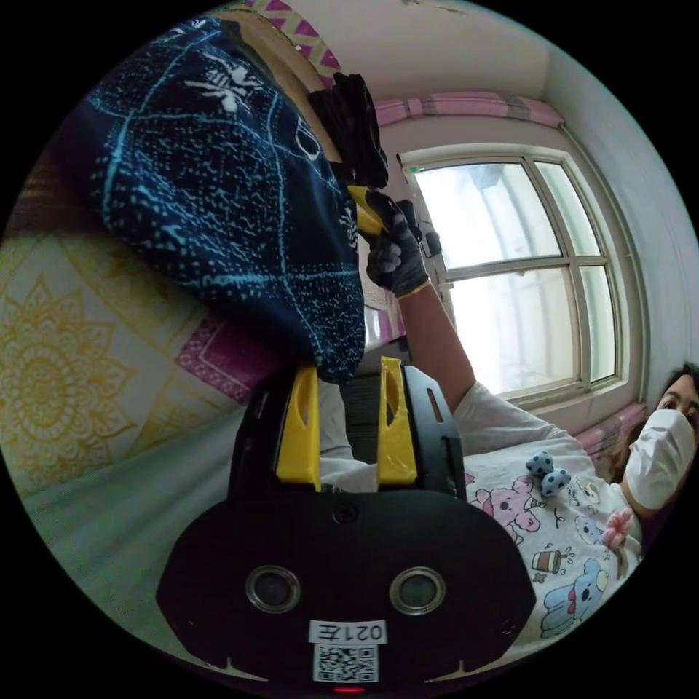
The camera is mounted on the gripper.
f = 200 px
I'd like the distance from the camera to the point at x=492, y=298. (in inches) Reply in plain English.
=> In camera coordinates, the point at x=492, y=298 has a depth of 48.1 inches.
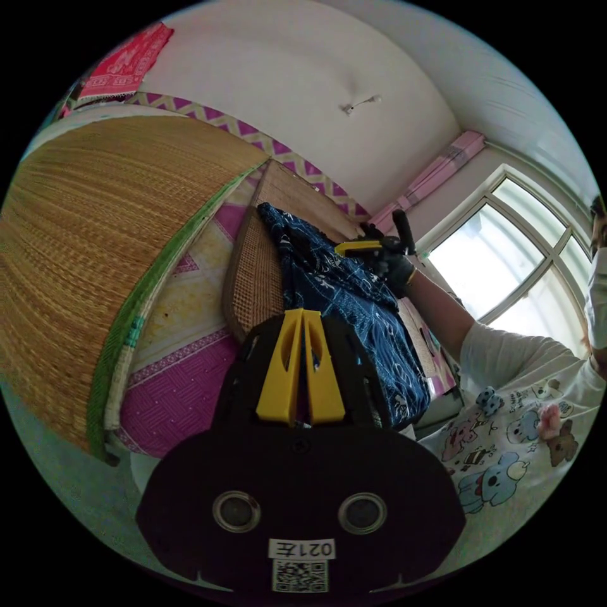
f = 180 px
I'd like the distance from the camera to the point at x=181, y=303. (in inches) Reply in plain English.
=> In camera coordinates, the point at x=181, y=303 has a depth of 6.8 inches.
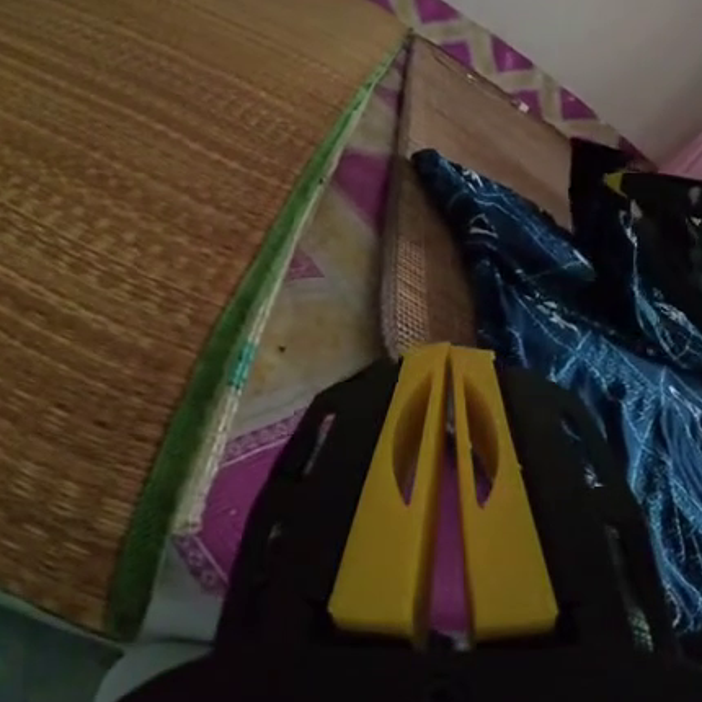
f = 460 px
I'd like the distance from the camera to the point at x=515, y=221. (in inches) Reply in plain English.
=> In camera coordinates, the point at x=515, y=221 has a depth of 22.3 inches.
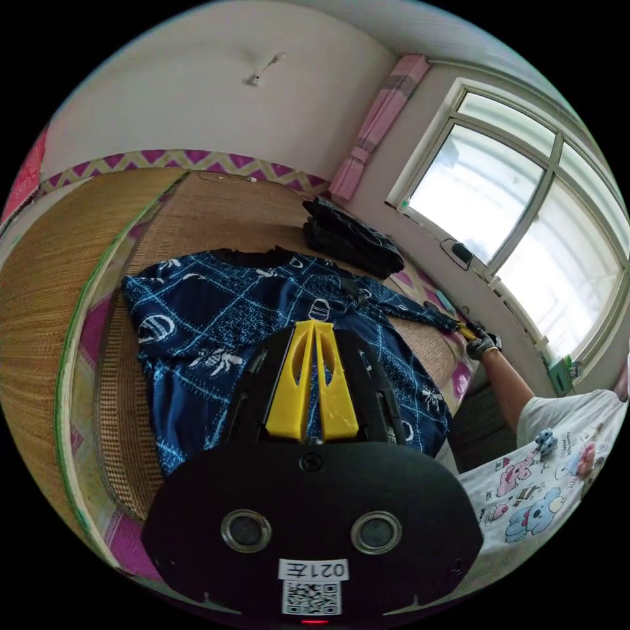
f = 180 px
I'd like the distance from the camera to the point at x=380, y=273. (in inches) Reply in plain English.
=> In camera coordinates, the point at x=380, y=273 has a depth of 26.9 inches.
